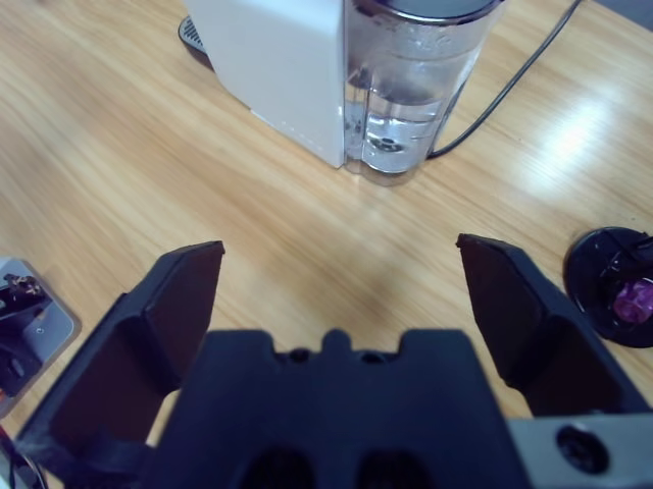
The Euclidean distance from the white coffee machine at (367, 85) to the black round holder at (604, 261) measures 10.3 inches.
